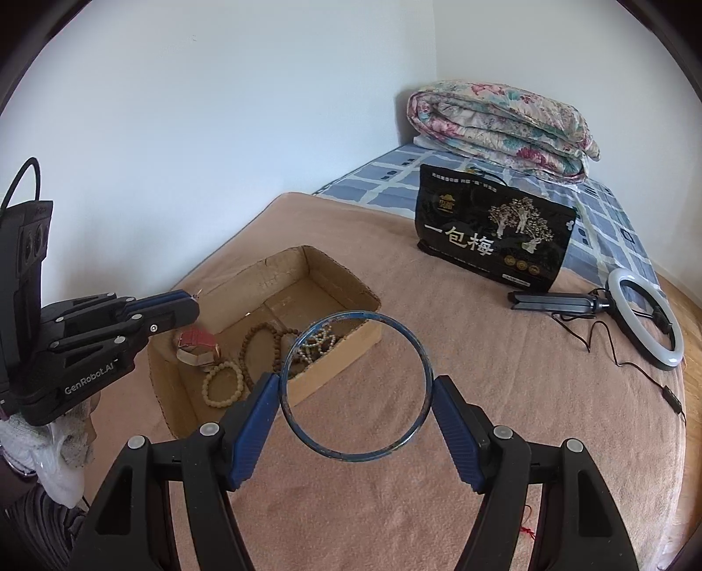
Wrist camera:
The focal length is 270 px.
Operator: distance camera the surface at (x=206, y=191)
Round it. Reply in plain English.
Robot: The surface at (x=206, y=191) lies at roughly 17 inches from the camera.
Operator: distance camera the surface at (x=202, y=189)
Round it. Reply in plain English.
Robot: The surface at (x=202, y=189) lies at roughly 16 inches from the camera.
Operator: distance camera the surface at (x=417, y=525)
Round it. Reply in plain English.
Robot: The surface at (x=417, y=525) lies at roughly 7 inches from the camera.
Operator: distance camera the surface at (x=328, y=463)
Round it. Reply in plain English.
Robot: The surface at (x=328, y=463) lies at roughly 9 inches from the camera.
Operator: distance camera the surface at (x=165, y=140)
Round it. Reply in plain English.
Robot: The surface at (x=165, y=140) lies at roughly 12 inches from the camera.
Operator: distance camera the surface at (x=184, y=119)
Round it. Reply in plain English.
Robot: The surface at (x=184, y=119) lies at roughly 12 inches from the camera.
